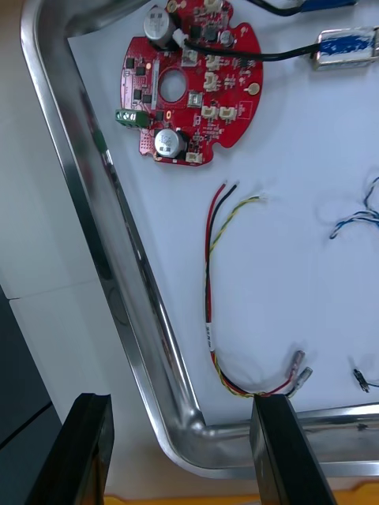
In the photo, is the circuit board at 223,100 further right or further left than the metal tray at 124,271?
right

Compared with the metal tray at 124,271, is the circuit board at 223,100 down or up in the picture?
up

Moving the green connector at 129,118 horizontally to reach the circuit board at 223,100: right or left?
right

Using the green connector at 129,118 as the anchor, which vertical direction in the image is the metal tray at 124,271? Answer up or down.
down

